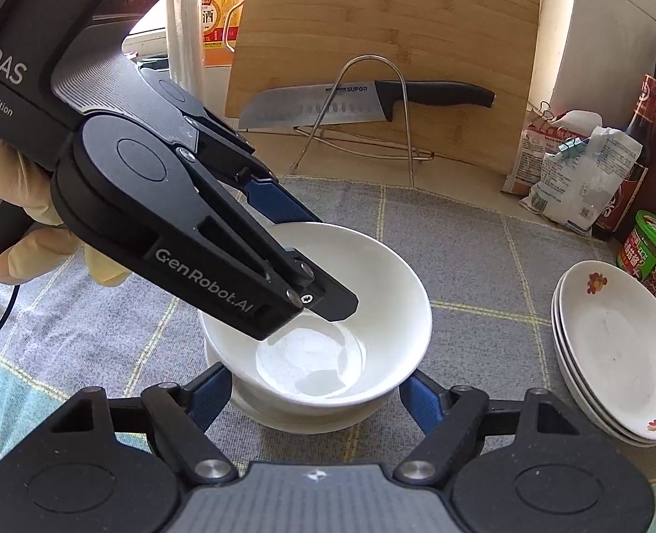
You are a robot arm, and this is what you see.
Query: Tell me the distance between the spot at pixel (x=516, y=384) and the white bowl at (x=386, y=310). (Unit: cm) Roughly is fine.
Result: approximately 14 cm
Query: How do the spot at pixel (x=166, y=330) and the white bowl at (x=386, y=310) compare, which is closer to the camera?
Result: the white bowl at (x=386, y=310)
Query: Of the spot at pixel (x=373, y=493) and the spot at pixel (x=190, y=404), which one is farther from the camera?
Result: the spot at pixel (x=190, y=404)
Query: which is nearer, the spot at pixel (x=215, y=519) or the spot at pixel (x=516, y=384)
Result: the spot at pixel (x=215, y=519)
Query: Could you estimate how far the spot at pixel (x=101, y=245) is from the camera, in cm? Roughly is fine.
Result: approximately 7 cm
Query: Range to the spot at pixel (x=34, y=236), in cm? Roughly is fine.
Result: approximately 11 cm
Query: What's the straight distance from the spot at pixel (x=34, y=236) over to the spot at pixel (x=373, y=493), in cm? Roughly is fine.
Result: approximately 16 cm
